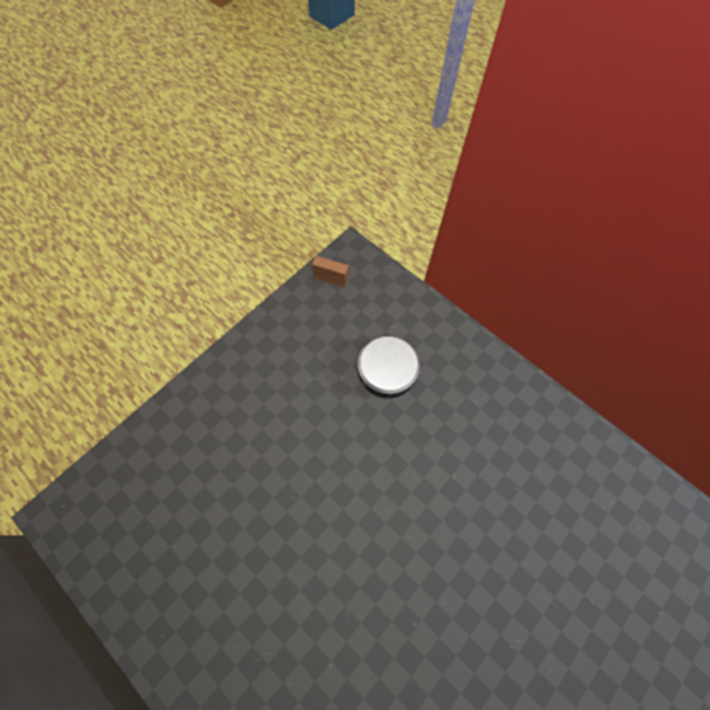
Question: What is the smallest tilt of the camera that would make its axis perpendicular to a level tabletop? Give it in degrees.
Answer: 23

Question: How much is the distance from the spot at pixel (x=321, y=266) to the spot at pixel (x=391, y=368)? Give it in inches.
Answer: 7.4

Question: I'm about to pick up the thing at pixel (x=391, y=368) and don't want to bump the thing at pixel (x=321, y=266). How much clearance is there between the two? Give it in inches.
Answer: 4.3

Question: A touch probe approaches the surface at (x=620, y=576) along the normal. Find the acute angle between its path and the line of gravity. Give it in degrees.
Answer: 0

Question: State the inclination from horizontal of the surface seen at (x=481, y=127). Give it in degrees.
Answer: 90

